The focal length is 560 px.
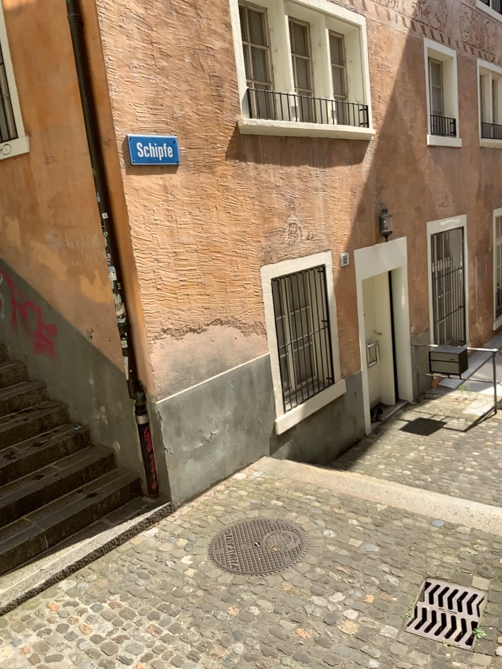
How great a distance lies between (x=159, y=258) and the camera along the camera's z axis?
443 cm

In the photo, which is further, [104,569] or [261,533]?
[261,533]

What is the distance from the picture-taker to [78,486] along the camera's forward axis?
181 inches

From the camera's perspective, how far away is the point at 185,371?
475cm

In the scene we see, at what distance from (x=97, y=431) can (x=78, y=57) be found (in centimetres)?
304

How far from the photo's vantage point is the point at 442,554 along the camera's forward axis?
3.74 metres

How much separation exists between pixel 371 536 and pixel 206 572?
3.93 ft

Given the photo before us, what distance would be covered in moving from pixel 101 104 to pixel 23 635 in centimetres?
347

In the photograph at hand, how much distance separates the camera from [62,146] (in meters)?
4.32

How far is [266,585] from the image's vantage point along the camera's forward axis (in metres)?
3.56

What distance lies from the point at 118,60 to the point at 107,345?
216cm

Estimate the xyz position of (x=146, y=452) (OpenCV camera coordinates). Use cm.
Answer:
(-87, 99, 461)

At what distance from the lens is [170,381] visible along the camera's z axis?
181 inches

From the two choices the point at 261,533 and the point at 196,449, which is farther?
the point at 196,449

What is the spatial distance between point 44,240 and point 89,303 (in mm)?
664

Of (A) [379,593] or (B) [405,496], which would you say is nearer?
(A) [379,593]

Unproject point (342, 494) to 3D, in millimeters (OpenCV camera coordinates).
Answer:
(755, 1346, 4660)

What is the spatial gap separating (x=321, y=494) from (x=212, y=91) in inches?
140

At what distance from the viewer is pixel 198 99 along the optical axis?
15.3ft

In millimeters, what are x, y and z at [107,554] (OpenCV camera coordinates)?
(-1058, 1618, 4082)

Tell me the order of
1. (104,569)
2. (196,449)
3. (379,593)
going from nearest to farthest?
(379,593) < (104,569) < (196,449)

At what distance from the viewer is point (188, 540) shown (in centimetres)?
418

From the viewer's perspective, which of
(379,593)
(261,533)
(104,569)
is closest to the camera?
(379,593)
